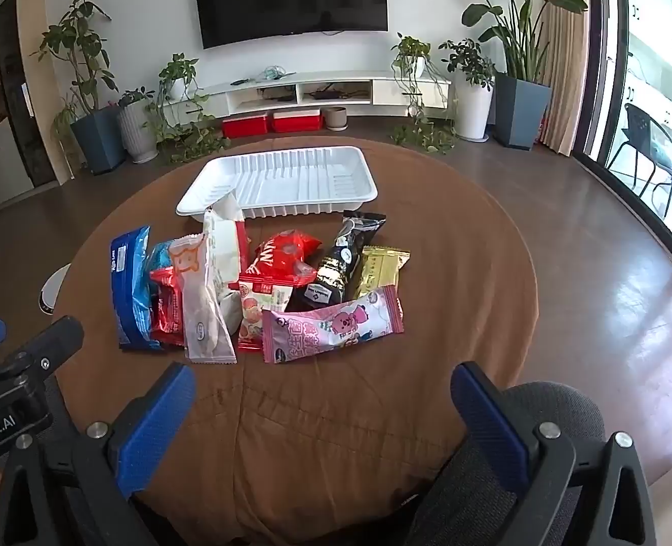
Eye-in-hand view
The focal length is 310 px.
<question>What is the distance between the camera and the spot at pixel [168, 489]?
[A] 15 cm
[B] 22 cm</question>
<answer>[A] 15 cm</answer>
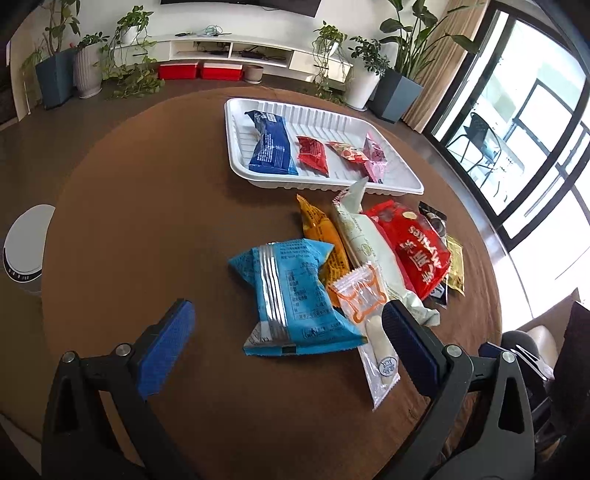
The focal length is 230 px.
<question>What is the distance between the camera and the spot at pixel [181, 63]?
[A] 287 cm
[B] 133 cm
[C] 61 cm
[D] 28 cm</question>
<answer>[B] 133 cm</answer>
